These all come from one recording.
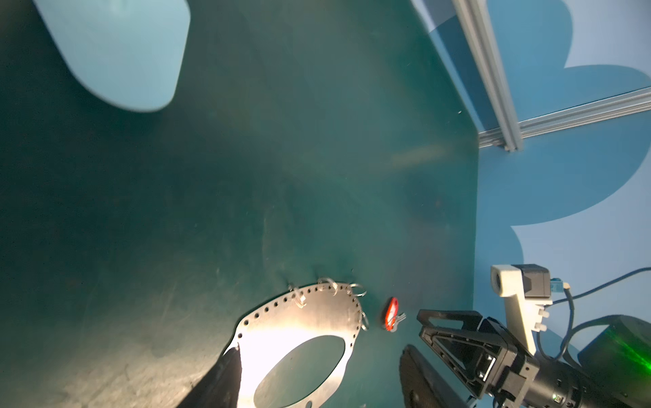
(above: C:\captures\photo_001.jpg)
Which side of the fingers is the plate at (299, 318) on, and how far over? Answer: left 18 millimeters
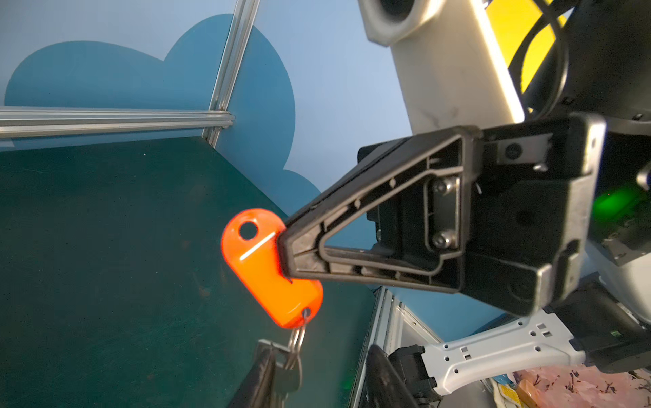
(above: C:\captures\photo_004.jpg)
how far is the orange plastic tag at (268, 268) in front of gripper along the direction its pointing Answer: 6 millimeters
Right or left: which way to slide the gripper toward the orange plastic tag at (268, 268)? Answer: left
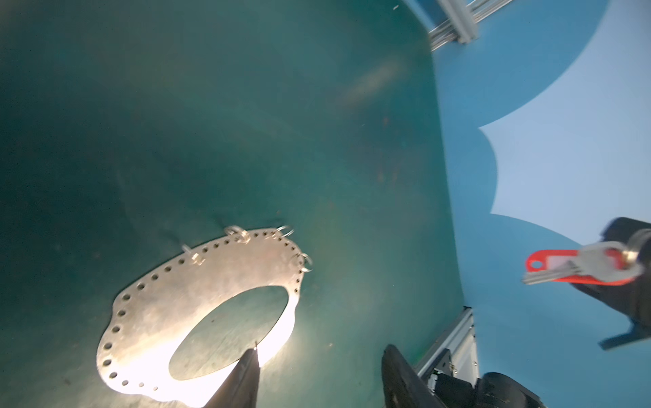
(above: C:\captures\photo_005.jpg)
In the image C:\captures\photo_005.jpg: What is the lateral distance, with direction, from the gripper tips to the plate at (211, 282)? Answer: left 89 millimeters
